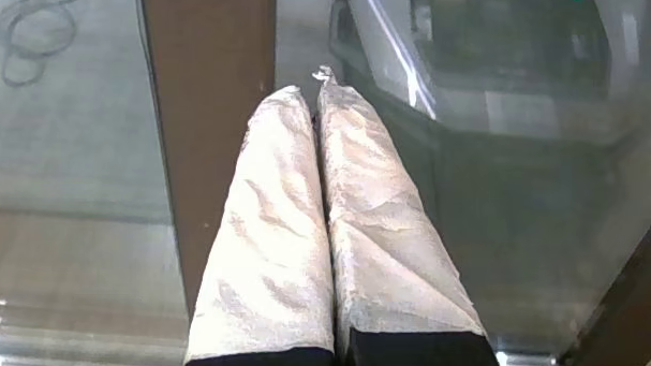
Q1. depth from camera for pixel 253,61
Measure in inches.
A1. 17.6 inches

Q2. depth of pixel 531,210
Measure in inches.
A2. 27.6 inches

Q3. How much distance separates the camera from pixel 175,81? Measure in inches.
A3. 17.9 inches

